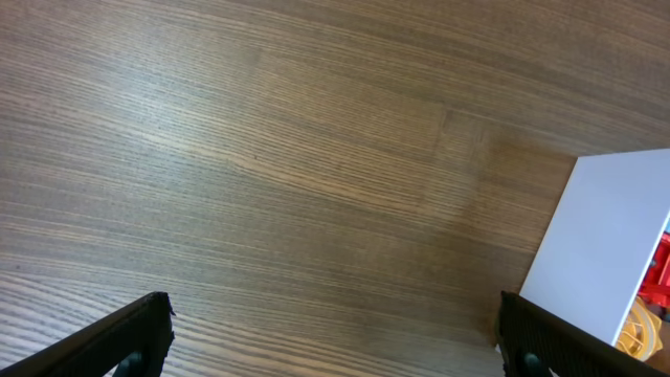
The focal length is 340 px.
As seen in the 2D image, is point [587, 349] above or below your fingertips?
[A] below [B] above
A
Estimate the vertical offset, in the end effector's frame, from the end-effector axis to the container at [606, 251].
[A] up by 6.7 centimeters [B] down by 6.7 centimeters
B
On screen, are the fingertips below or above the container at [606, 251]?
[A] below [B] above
A
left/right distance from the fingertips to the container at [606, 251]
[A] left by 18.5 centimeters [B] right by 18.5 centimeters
B
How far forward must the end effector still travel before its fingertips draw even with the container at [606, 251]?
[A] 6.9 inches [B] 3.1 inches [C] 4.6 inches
C
